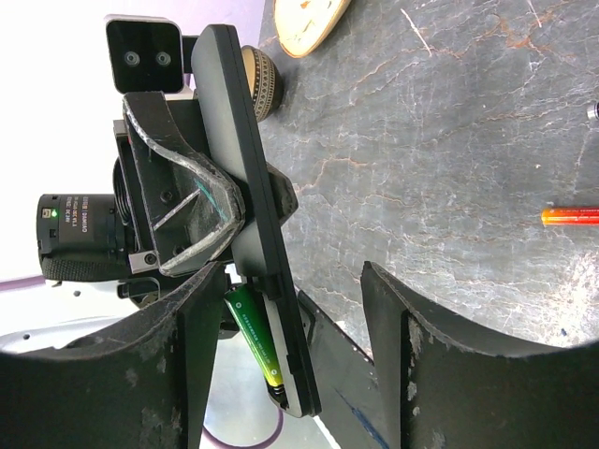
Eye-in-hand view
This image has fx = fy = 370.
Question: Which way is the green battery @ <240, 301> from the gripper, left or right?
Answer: left

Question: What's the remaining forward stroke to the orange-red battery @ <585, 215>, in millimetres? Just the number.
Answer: 54

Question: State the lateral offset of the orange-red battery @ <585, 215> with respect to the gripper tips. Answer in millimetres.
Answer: right 169

